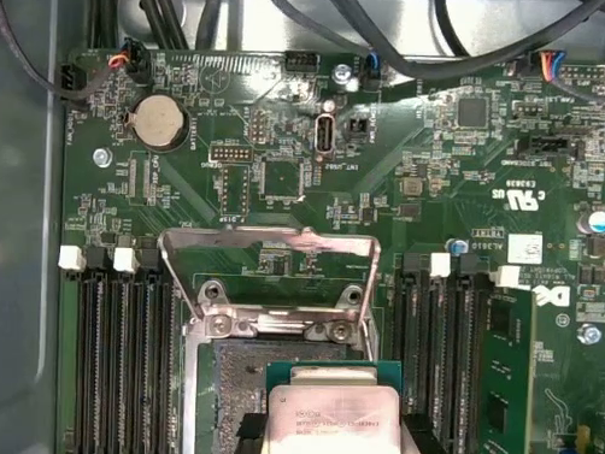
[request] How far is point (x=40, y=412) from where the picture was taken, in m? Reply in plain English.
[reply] Point (x=40, y=412) appears at a camera distance of 0.182 metres.
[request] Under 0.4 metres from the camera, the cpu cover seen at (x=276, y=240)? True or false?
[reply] true
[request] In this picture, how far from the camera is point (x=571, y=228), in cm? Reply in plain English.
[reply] Point (x=571, y=228) appears at a camera distance of 18.5 centimetres.
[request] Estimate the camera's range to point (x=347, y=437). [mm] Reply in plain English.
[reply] From the lens, point (x=347, y=437) is about 146 millimetres away.
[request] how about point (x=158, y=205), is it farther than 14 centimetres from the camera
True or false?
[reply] true
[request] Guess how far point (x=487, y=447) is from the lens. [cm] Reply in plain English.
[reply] Point (x=487, y=447) sits 17.1 centimetres from the camera.
